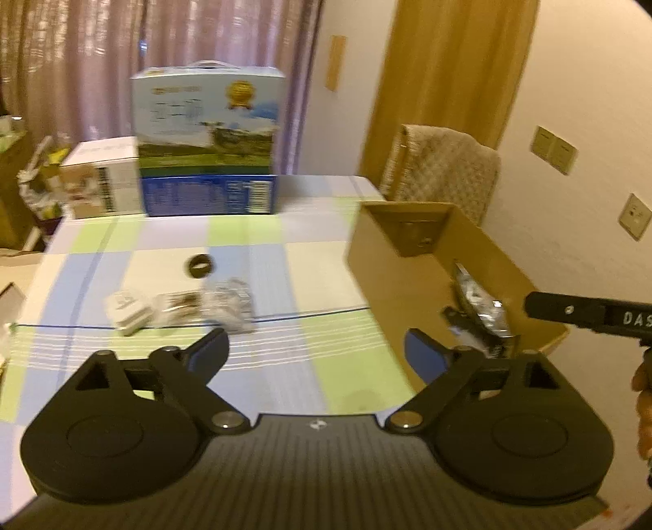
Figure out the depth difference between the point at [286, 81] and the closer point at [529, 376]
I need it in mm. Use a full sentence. Measured from the camera, the point at [286, 81] sits behind the point at [529, 376] by 1231 millimeters.
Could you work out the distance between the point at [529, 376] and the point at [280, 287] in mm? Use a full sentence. The 3D distance between the point at [529, 376] and the point at [280, 287] comes to 437 millimeters.
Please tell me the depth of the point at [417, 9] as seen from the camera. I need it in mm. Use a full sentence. Seen from the camera, the point at [417, 9] lies at a depth of 547 millimeters.
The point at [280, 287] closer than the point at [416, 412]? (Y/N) N.
